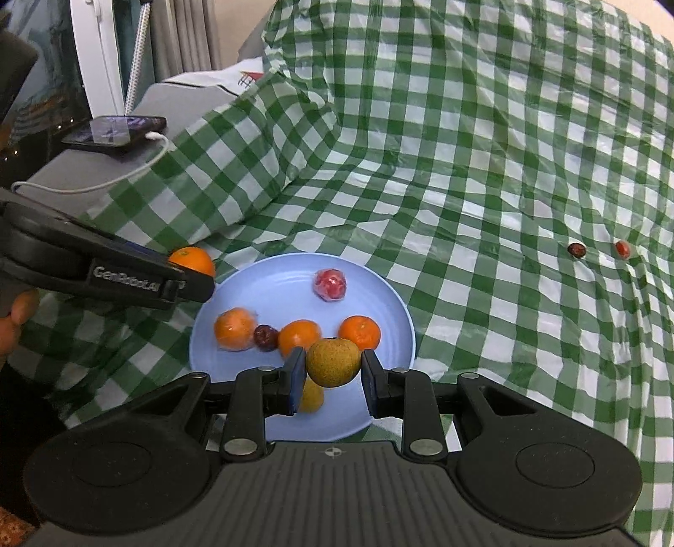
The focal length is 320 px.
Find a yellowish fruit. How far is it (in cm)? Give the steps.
Position in the image: (333, 359)
Opposite edges: (333, 338), (333, 387)
Apparent size = 387 - 338 = 49 px
True size ~ 2.2 cm
Depth = focal length * true size / apparent size = 320 * 2.2 / 49 = 14.4 cm
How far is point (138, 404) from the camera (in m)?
0.068
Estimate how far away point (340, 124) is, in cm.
53.9
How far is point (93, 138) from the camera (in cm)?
26.5
